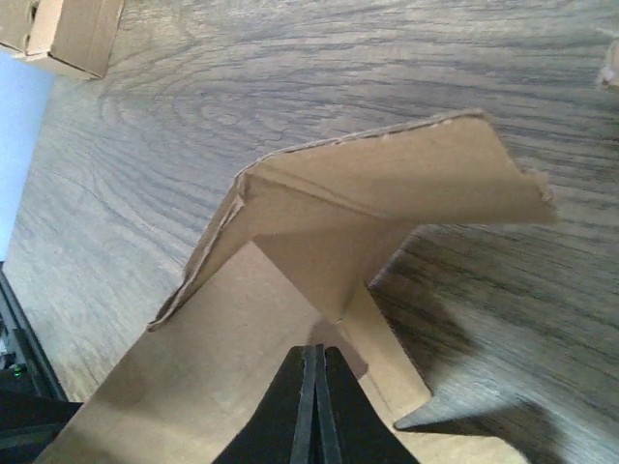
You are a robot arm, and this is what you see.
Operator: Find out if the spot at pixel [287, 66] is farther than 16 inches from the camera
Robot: No
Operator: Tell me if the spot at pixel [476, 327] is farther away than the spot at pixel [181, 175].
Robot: No
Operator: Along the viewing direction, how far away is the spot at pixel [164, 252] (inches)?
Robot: ~11.0 inches
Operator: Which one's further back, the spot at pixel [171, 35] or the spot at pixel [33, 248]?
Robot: The spot at pixel [33, 248]
